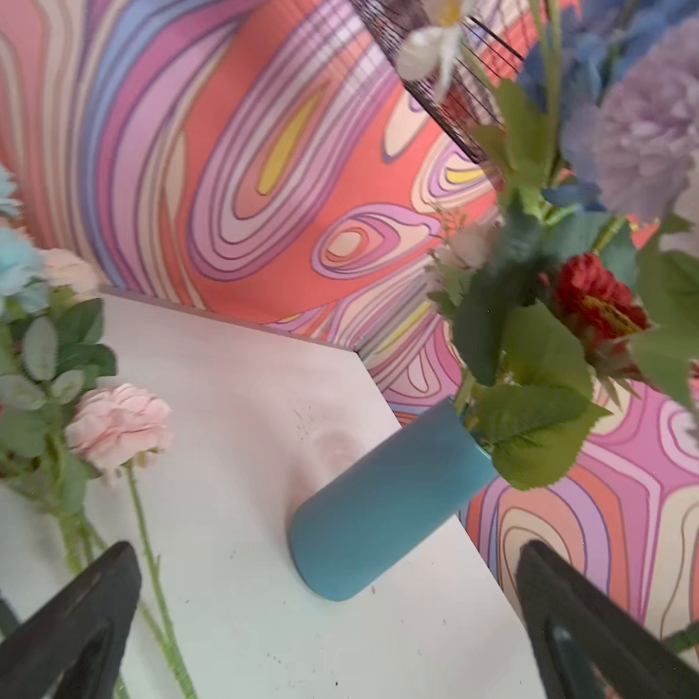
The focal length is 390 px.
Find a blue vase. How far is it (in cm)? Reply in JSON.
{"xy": [419, 476], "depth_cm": 32.7}
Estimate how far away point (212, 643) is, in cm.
29.0
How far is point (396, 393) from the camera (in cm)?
87.4
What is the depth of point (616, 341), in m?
0.214
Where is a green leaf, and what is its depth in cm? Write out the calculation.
Position in the image: (19, 430)
Opposite edges: (18, 454), (24, 411)
Apparent span = sqrt((24 - 18)^2 + (454 - 411)^2) = 43 px
Physical span ≈ 2.5 cm
Distance from the camera = focal length * physical span / apparent span = 390 * 2.5 / 43 = 22.7 cm
